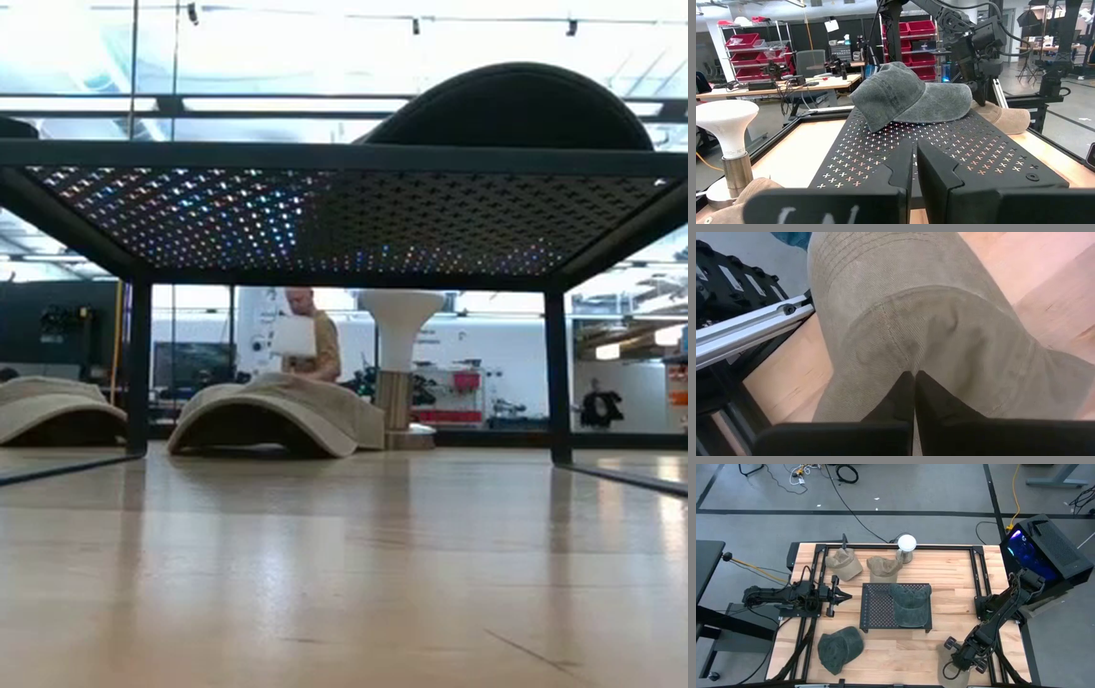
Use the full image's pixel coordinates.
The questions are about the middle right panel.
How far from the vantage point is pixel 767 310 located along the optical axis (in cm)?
16.3

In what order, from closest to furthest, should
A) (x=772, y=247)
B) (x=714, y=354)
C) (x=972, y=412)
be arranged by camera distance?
(x=972, y=412), (x=714, y=354), (x=772, y=247)

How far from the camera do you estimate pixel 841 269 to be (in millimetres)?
132

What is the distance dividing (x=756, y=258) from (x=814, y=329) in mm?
1266

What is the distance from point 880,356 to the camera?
0.406 feet

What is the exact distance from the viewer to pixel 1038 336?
14.9 cm

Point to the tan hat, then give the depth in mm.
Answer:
[926,331], 122 mm

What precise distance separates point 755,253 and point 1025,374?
1.418 metres

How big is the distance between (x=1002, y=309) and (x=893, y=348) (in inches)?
3.02

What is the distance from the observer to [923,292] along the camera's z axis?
4.75 inches

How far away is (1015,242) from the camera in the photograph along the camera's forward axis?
15.0 cm

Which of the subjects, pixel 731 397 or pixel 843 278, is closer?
pixel 843 278

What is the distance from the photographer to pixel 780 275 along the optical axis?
1.099m

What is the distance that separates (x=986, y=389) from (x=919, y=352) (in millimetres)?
50

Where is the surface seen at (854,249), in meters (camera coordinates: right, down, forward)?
(-0.025, -0.061, 0.129)

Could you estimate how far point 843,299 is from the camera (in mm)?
133

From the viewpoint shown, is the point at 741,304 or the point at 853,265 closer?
the point at 853,265

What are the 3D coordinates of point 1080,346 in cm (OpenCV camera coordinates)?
(13.5, 0.1, 14.5)
